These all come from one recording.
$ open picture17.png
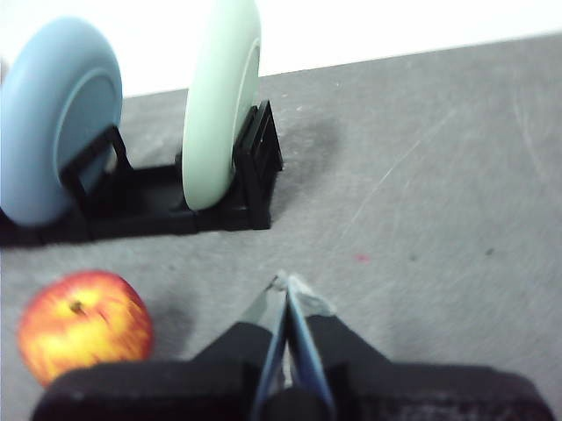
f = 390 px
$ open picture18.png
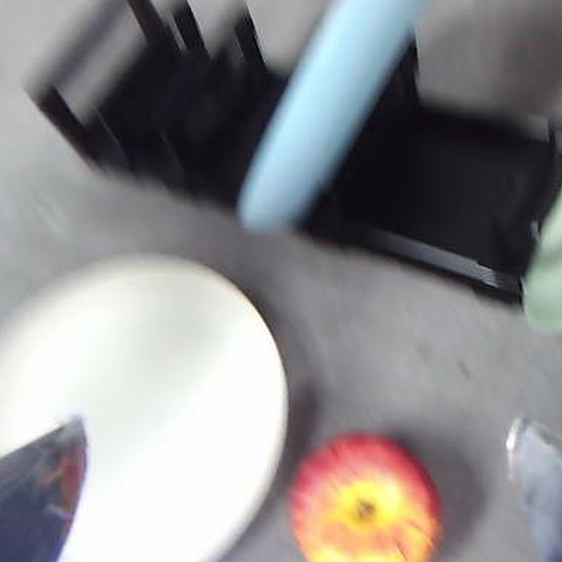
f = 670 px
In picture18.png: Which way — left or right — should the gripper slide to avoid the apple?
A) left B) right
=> A
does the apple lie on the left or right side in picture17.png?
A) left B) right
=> A
